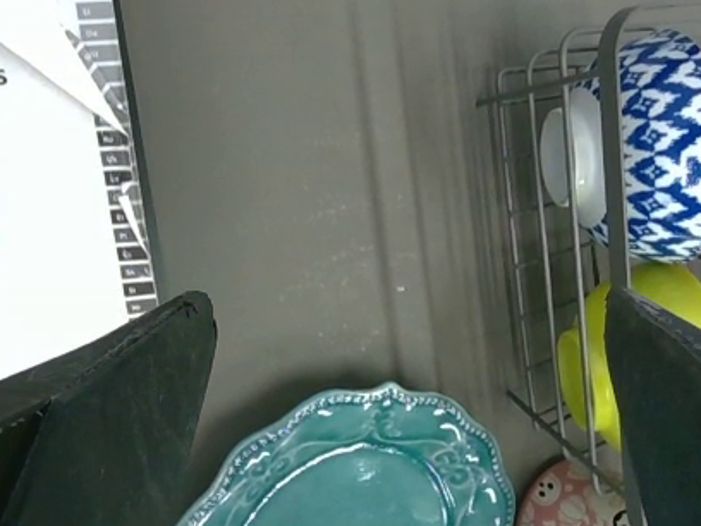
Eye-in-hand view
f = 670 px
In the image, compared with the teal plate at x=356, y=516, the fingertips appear higher.
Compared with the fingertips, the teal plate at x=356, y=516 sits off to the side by 2.5 cm left.
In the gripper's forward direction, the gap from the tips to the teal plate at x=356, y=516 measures 2.5 cm.
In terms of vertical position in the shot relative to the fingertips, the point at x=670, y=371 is further down.
